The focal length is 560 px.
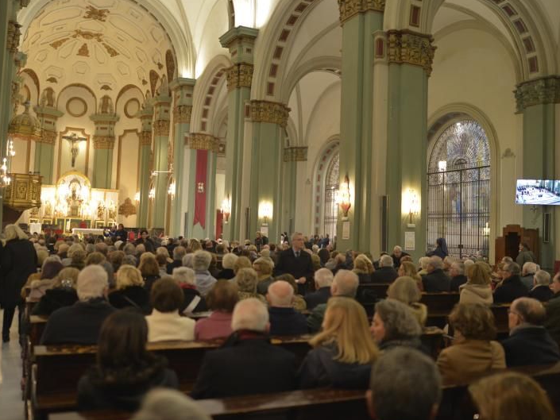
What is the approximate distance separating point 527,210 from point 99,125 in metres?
27.0

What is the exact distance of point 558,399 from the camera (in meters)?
3.67

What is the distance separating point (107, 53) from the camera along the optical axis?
107ft

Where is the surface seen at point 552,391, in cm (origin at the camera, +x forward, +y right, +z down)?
(363, 173, 115)

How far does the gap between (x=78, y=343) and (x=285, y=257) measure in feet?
19.3

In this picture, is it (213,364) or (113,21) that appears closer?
(213,364)

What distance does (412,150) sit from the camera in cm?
1253

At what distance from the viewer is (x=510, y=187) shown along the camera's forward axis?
17.9 meters

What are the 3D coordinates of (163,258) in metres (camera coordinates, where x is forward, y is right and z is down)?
(8.67, -1.80, 0.74)

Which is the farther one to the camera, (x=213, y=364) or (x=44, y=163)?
(x=44, y=163)

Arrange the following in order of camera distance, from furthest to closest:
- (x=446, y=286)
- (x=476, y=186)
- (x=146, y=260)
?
(x=476, y=186) > (x=446, y=286) > (x=146, y=260)

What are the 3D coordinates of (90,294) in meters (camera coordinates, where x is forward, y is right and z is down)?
(3.86, -1.30, 0.58)

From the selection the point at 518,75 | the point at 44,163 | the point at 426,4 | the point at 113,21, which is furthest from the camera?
the point at 44,163

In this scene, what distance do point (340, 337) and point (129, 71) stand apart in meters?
33.2

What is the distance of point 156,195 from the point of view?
1128 inches

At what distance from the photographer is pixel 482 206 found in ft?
64.0

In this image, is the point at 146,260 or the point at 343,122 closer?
the point at 146,260

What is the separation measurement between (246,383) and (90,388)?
806mm

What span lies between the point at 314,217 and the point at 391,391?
26.9m

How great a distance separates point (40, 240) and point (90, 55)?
72.1ft

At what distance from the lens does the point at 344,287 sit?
4.93 meters

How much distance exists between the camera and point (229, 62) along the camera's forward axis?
21.0m

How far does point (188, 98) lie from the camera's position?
25.1m
